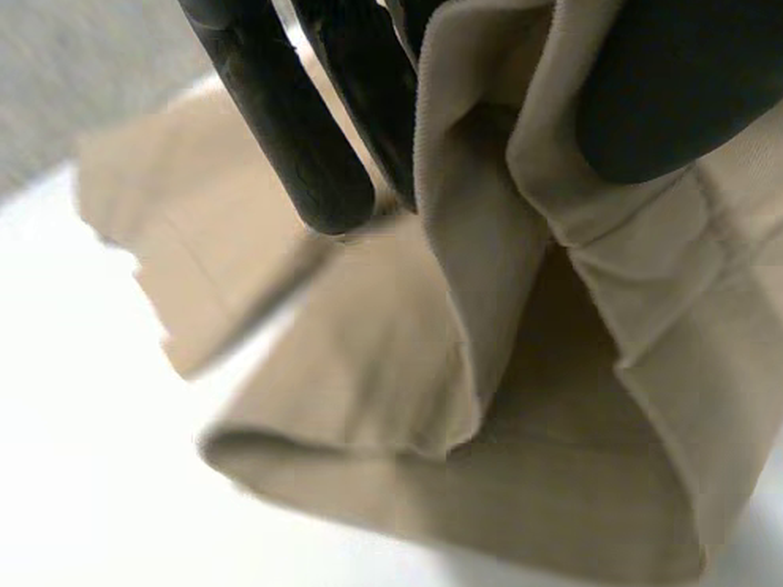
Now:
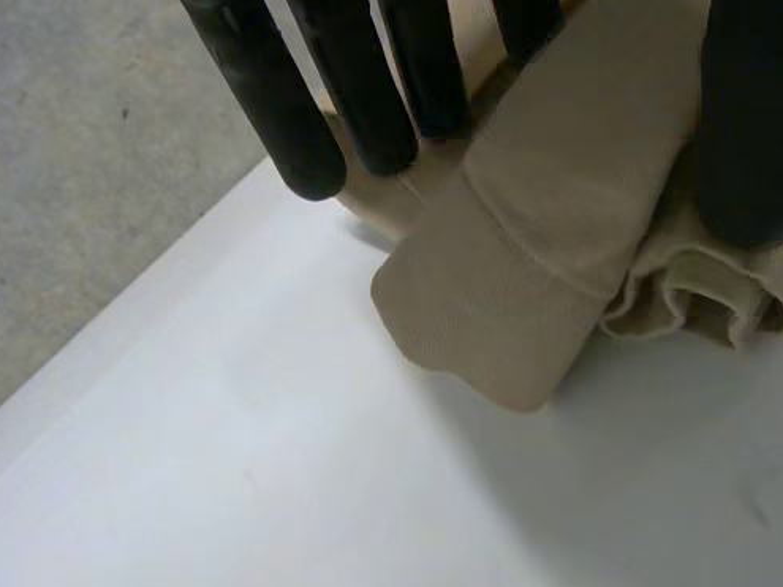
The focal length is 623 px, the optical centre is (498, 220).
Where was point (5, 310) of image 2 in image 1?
out of view
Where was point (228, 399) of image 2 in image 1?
[104, 269]
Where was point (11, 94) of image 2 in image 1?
out of view
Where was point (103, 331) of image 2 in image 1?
[18, 207]
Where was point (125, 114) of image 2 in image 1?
[62, 42]
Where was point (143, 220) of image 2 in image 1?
[64, 127]
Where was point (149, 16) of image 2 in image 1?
out of view
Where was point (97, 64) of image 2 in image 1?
out of view
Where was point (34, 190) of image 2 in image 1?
out of view
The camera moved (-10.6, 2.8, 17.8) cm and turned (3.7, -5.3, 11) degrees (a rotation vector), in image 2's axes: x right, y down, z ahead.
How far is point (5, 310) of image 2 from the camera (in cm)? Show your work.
In image 1: out of view, so can't triangulate
Depth ≈ 48.5 cm
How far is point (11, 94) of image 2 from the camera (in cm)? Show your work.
In image 1: out of view, so can't triangulate
Depth ≈ 45.8 cm
